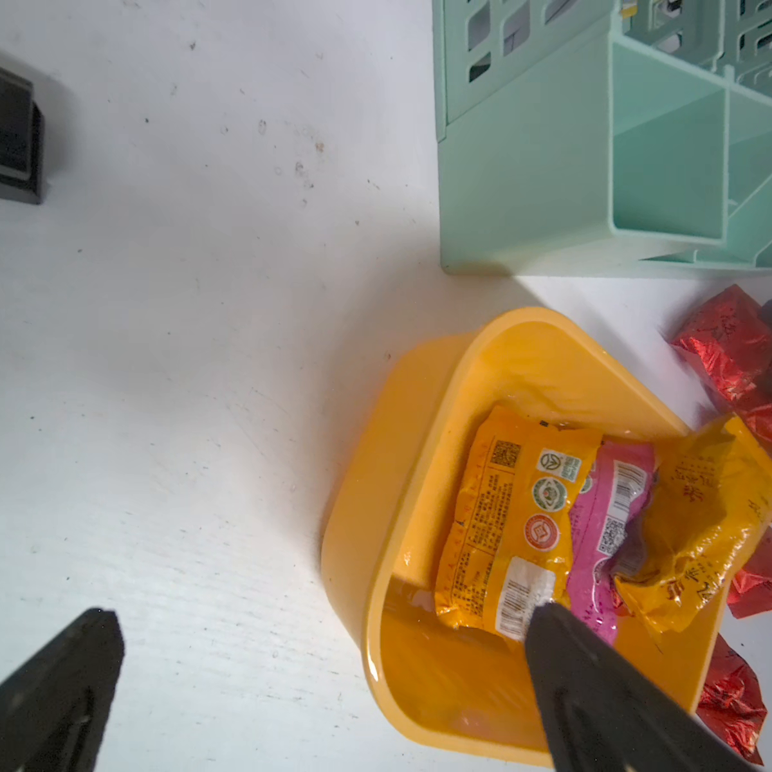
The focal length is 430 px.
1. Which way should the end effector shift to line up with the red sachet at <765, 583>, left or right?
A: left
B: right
B
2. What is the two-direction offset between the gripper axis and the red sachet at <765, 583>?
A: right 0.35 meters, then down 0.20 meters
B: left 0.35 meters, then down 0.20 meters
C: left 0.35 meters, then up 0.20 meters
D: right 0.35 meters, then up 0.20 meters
A
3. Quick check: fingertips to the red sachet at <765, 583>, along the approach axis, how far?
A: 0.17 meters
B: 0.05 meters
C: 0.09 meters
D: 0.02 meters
A
